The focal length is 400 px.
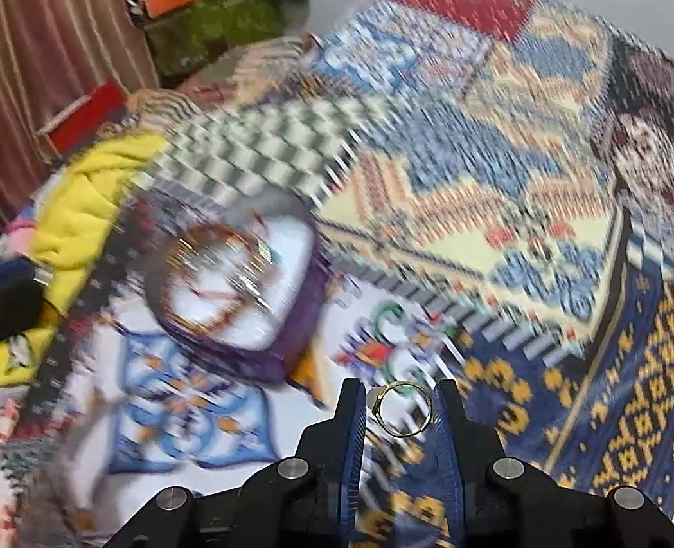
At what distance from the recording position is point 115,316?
22.7 cm

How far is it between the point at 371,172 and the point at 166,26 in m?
1.565

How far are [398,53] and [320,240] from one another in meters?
0.423

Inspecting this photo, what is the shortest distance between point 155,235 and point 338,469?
0.797ft

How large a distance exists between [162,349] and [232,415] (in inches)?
2.47

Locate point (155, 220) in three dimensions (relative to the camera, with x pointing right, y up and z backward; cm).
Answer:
(-13.7, 4.1, -27.6)

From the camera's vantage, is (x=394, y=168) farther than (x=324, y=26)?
No

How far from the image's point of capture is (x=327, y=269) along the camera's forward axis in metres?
0.210

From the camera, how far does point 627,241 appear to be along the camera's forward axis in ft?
0.593

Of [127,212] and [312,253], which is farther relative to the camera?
[127,212]

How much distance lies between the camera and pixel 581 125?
0.393 meters

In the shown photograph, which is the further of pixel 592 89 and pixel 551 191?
pixel 592 89

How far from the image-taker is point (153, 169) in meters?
0.365

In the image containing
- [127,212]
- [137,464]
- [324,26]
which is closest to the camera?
[137,464]

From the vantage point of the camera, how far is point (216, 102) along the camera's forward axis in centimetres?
87.6

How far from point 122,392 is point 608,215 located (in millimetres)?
295

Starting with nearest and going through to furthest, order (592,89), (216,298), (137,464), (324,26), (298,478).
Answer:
1. (298,478)
2. (137,464)
3. (216,298)
4. (592,89)
5. (324,26)

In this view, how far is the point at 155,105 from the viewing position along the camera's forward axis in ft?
2.740

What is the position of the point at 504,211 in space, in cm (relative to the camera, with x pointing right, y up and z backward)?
(8.8, 3.4, -19.7)

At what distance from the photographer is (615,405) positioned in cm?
13.7

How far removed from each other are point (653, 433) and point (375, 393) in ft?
0.439

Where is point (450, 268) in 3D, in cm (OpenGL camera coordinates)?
(5.4, 0.3, -18.5)

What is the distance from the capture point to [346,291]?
20.9 cm
